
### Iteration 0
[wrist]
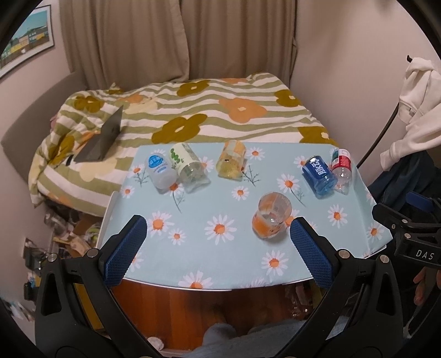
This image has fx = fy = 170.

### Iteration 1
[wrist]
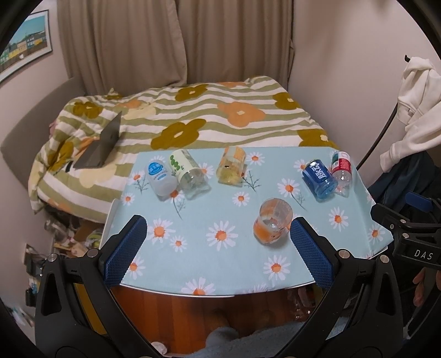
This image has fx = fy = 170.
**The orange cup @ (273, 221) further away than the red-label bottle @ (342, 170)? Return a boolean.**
false

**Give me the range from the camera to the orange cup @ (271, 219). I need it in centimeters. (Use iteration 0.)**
26.4 cm

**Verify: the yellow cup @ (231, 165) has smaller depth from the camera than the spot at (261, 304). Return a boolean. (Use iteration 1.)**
true

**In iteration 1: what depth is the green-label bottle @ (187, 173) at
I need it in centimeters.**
37.3 cm

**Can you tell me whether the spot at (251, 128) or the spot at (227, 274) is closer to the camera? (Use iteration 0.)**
the spot at (227, 274)

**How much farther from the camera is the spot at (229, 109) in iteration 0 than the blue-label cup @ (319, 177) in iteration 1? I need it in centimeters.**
60.6 cm

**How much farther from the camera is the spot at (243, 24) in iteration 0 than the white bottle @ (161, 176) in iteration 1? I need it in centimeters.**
72.1 cm

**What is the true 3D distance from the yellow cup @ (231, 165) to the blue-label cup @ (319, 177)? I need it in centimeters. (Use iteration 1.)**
21.8 cm

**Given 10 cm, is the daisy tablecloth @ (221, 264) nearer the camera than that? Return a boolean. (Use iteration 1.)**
false

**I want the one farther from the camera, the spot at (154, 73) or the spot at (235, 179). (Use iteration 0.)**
the spot at (154, 73)

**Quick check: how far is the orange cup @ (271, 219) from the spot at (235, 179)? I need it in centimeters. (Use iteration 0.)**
17.4 cm

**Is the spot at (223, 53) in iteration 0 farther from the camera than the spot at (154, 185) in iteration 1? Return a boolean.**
true

